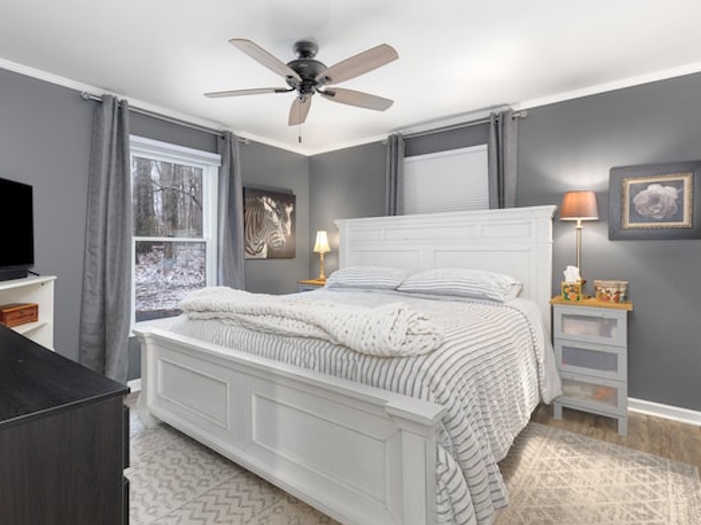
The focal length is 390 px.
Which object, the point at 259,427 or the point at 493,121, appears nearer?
the point at 259,427

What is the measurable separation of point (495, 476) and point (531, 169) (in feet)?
8.77

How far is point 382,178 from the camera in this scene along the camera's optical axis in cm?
438

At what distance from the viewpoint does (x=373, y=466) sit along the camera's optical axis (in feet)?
4.97

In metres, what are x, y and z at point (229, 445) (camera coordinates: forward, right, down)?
(2.05, -0.64, 0.96)

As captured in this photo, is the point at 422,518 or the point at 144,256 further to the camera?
the point at 144,256

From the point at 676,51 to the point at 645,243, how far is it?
128 centimetres

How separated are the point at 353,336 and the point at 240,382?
2.43 feet

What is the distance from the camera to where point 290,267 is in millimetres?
4771

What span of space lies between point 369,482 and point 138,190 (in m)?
3.14

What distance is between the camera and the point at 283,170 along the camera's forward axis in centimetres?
467

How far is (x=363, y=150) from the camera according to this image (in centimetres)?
451

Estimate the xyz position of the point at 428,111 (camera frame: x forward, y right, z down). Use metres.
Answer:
(3.66, 0.71, -1.39)

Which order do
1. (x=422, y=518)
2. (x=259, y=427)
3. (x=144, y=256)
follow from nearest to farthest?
(x=422, y=518), (x=259, y=427), (x=144, y=256)

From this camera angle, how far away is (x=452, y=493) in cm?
136

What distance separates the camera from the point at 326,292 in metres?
3.55

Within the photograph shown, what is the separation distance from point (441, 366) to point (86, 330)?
109 inches

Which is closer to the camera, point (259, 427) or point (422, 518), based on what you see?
point (422, 518)

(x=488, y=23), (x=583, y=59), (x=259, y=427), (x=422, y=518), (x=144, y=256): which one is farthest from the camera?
(x=144, y=256)

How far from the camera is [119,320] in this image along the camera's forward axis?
306 centimetres

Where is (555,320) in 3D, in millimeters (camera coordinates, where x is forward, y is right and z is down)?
(2937, 1467, 419)

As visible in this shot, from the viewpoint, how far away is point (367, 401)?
1.49m

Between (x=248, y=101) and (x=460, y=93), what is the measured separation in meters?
1.77
